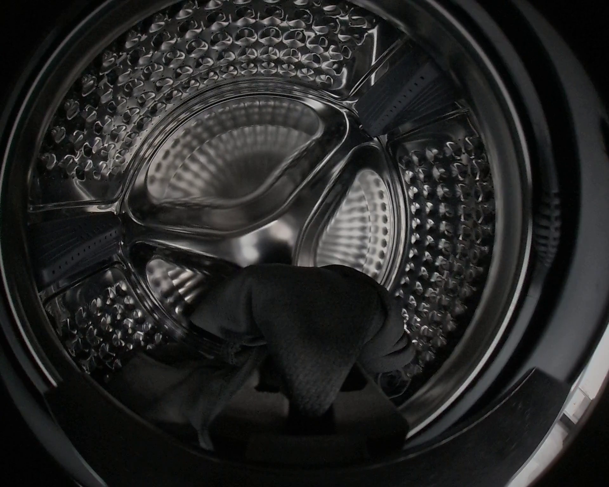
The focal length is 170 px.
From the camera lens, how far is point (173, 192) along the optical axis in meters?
0.20

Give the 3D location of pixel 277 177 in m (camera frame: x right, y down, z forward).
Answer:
(-0.036, -0.087, 0.208)

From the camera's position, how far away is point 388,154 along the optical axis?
9.45 inches

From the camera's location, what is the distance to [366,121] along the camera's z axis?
0.630 ft

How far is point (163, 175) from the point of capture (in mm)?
190

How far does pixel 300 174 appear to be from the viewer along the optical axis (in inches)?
8.38

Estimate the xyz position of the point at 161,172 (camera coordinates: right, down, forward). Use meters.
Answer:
(-0.215, -0.106, 0.188)

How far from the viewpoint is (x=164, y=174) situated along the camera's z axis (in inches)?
7.51

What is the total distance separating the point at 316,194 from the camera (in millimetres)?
215

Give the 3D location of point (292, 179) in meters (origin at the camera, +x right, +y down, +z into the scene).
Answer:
(-0.015, -0.085, 0.211)

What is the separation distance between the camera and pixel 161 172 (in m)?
0.19

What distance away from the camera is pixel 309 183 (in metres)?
0.21
